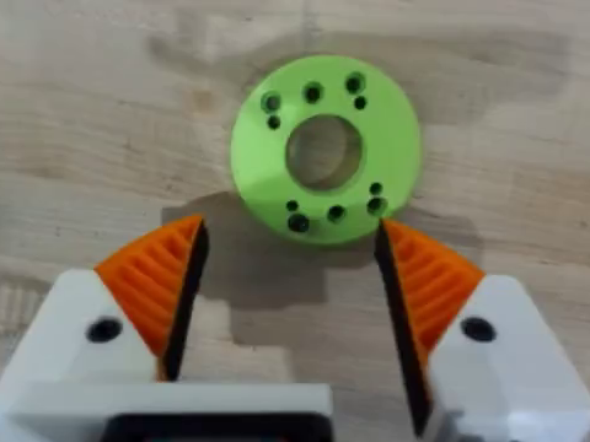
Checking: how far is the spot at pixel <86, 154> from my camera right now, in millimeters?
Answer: Close to 226 mm.
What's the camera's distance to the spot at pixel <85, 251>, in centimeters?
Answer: Around 23.8 cm.
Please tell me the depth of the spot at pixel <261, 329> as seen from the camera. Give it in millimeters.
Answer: Looks like 249 mm.
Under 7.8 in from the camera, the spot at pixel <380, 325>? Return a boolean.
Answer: False
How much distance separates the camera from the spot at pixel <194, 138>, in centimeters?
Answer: About 22.4 cm.
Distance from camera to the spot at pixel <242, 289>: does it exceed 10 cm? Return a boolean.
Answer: True
